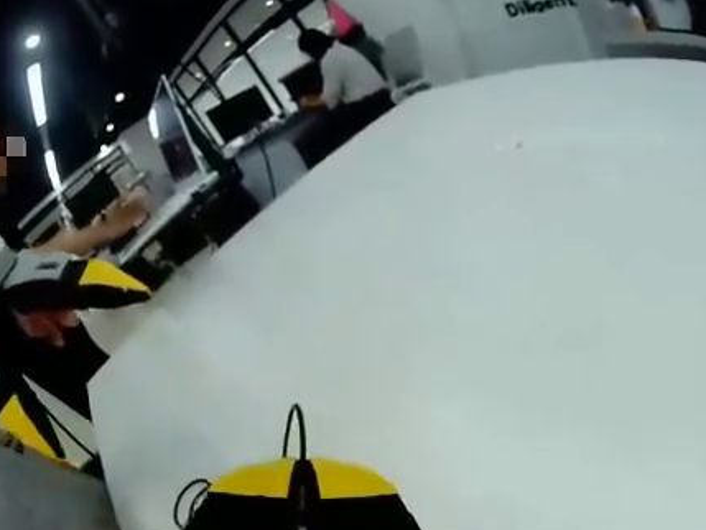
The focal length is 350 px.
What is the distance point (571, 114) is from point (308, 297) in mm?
471

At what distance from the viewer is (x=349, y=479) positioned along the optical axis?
0.264 feet

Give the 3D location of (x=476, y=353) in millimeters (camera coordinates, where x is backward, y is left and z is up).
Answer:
(-202, -78, -53)

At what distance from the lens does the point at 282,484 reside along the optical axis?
76mm

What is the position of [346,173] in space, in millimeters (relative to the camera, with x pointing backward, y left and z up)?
(-631, 10, 169)

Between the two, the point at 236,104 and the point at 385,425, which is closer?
the point at 385,425

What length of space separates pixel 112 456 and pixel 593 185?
55.3cm

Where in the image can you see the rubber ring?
(297, 427)

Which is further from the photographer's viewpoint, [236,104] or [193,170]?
[236,104]

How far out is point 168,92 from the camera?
56.2cm

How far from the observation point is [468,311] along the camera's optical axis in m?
0.234

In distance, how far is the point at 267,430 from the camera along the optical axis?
0.728 feet

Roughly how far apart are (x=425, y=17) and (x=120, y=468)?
2.443 m

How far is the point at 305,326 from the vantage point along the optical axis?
30.5 centimetres

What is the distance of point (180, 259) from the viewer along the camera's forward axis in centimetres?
352.8

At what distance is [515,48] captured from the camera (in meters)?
0.880

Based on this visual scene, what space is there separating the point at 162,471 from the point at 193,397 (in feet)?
0.272

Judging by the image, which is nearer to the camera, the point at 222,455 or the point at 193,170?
the point at 222,455
